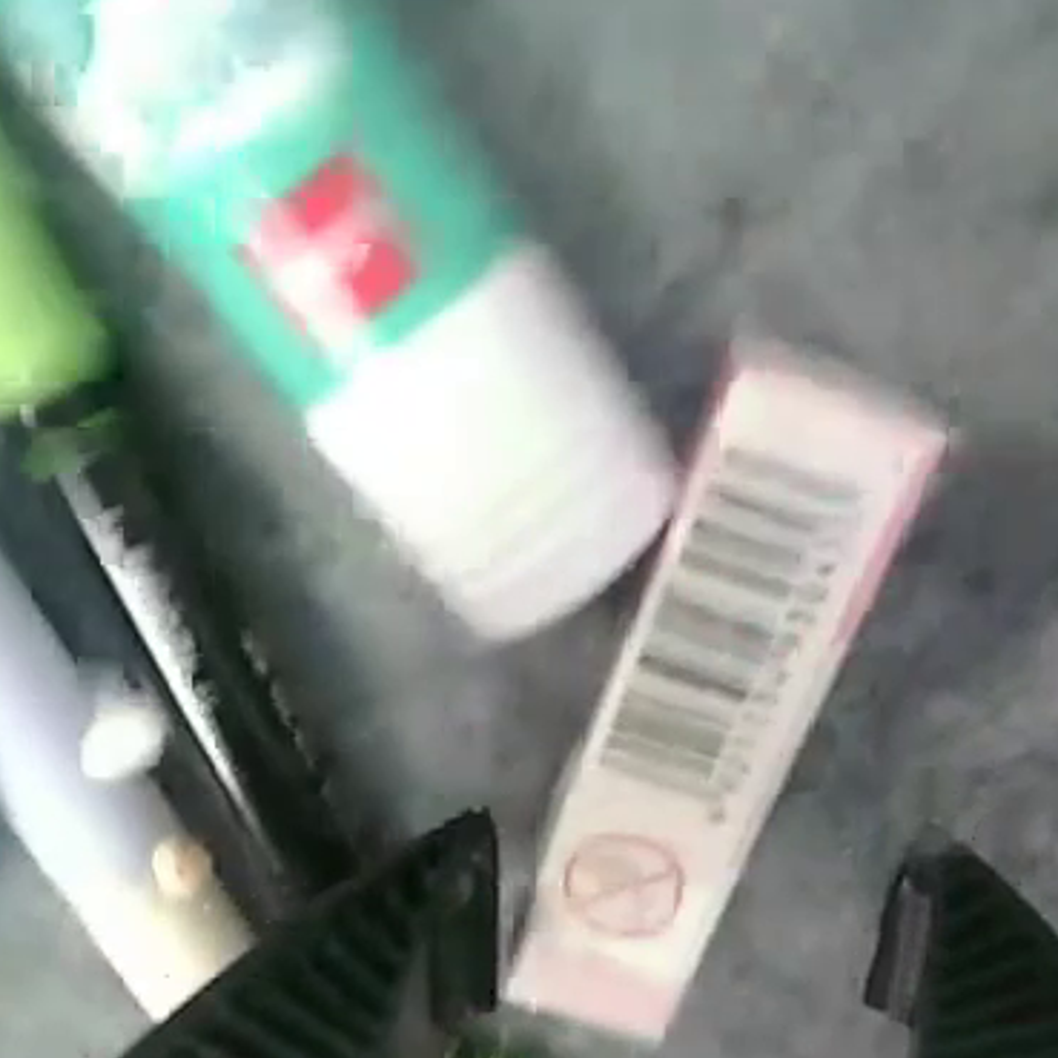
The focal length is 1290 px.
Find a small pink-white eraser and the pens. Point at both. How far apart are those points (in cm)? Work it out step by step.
Small pink-white eraser: at (735, 669), depth ~ 10.0 cm
Pens: at (182, 686), depth ~ 11.0 cm
Gap across the image ~ 4.6 cm
Depth gap = 11.0 - 10.0 = 1.0 cm
Straight-line distance = sqrt(gap across the image**2 + depth gap**2) = sqrt(4.6**2 + 1.0**2) = 4.7 cm
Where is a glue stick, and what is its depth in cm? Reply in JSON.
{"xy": [339, 242], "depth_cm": 8.4}
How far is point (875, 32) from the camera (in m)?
0.092
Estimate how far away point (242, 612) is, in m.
0.116
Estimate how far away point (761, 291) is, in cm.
10.1
